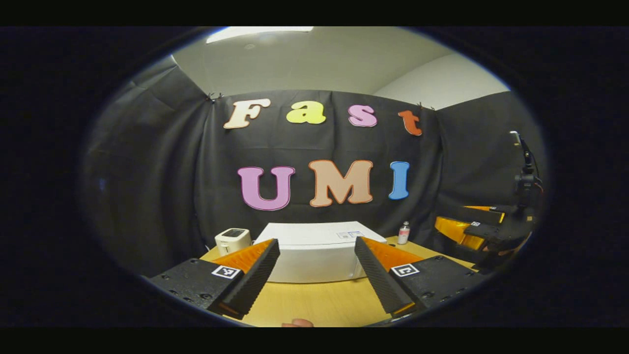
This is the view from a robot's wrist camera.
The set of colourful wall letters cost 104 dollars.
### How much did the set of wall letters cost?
The set of wall letters cost 104 dollars.

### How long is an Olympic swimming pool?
50 metres

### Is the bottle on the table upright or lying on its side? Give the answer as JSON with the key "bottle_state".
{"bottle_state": "upright"}

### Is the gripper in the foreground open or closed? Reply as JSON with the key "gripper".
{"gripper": "open"}

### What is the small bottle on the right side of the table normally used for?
Holding liquid

### How far is the little bottle near (x=403, y=232) to pixel (x=360, y=66) in mm?
1955 mm.

### What's the depth to pixel (x=370, y=208) in mm?
817 mm.

